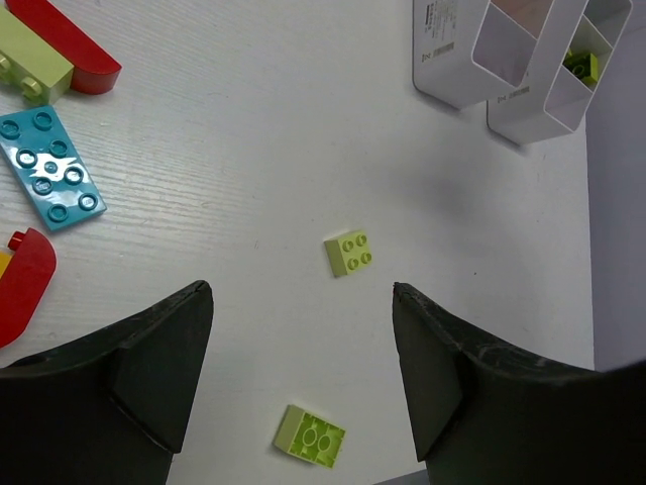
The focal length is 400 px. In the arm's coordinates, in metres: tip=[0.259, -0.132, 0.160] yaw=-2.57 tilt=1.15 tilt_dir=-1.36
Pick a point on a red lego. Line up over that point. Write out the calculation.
Red lego: pixel (27, 272)
Going straight down, the gripper lands at: (172, 294)
Offset right in the picture ≈ -0.082 m
Offset up in the picture ≈ 0.010 m
Picture right, in the arm's axes = (cos(yaw), sin(yaw)) = (cos(-2.57), sin(-2.57)) = (-0.841, -0.541)
Picture up, in the arm's axes = (-sin(yaw), cos(yaw)) = (0.541, -0.841)
Move = offset right * picture right + offset up * picture up = -0.082 * (-0.841, -0.541) + 0.010 * (0.541, -0.841) = (0.074, 0.036) m
Goal = tip + move = (0.259, -0.132) + (0.074, 0.036) = (0.333, -0.096) m
Distance to move = sqrt(0.074^2 + 0.036^2) = 0.082 m
Lined up already (within 0.02 m)? 0.082 >= 0.02, so no
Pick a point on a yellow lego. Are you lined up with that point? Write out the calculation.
Yellow lego: pixel (348, 250)
Going straight down, the gripper lands at: (172, 294)
Offset right in the picture ≈ 0.136 m
Offset up in the picture ≈ 0.038 m
Picture right, in the arm's axes = (cos(yaw), sin(yaw)) = (cos(-2.57), sin(-2.57)) = (-0.841, -0.541)
Picture up, in the arm's axes = (-sin(yaw), cos(yaw)) = (0.541, -0.841)
Move = offset right * picture right + offset up * picture up = 0.136 * (-0.841, -0.541) + 0.038 * (0.541, -0.841) = (-0.094, -0.106) m
Goal = tip + move = (0.259, -0.132) + (-0.094, -0.106) = (0.165, -0.238) m
Distance to move = sqrt((-0.094)^2 + (-0.106)^2) = 0.142 m
Lined up (within 0.02 m)? 0.142 >= 0.02, so no
